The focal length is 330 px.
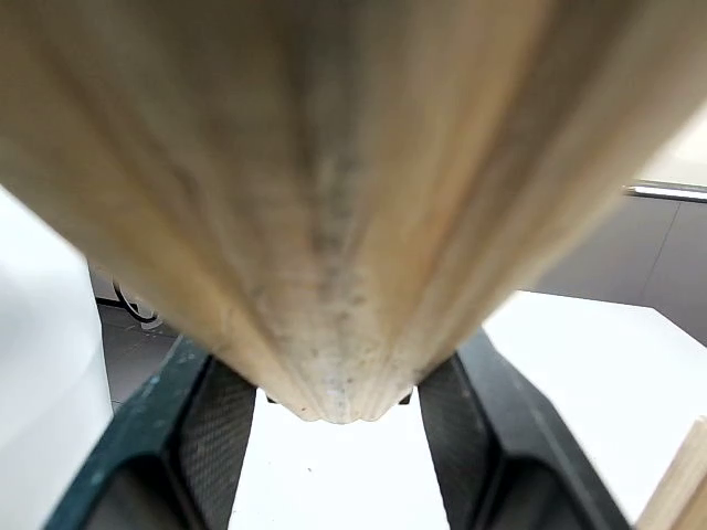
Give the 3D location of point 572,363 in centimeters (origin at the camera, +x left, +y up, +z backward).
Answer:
(-36.9, -13.1, -55.3)

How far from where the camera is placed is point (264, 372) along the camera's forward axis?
73mm

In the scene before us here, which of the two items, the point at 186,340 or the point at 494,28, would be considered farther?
the point at 186,340

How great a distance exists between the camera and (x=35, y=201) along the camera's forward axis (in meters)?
0.039

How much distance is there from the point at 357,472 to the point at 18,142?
0.391 m

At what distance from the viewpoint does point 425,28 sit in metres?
0.029

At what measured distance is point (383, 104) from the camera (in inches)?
1.30

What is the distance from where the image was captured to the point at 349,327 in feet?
0.194

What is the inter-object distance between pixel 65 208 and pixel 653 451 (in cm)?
57.5

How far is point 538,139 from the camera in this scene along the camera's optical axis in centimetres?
3.6

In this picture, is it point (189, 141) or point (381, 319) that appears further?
point (381, 319)

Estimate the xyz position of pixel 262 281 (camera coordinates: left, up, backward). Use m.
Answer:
(0.013, 0.000, -0.050)

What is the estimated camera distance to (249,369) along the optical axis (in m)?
0.073

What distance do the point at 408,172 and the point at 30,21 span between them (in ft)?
0.121

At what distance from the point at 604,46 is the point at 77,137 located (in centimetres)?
5.1

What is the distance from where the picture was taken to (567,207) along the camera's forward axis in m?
0.042

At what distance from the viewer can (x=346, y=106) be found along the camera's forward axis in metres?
0.033

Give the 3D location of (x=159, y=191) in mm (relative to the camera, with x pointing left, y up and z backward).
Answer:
(22, 11, -40)

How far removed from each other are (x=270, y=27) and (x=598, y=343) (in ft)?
2.475

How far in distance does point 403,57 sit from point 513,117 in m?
0.013

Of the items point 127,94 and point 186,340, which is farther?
point 186,340
